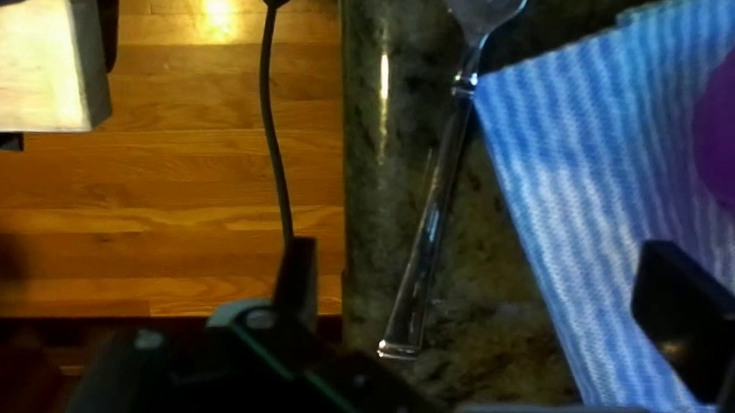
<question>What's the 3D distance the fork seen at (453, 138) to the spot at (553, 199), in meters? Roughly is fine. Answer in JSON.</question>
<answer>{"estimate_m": 0.04}</answer>
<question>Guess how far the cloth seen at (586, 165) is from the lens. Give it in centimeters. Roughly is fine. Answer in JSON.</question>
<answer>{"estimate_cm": 20}</answer>
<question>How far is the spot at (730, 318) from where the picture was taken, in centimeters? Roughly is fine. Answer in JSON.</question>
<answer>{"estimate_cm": 13}</answer>
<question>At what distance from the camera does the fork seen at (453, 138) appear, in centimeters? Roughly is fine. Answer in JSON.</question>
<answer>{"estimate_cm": 22}</answer>
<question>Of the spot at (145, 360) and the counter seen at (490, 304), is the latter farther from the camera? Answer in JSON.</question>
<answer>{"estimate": true}</answer>
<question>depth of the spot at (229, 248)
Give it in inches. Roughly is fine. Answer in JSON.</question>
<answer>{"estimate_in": 52}</answer>
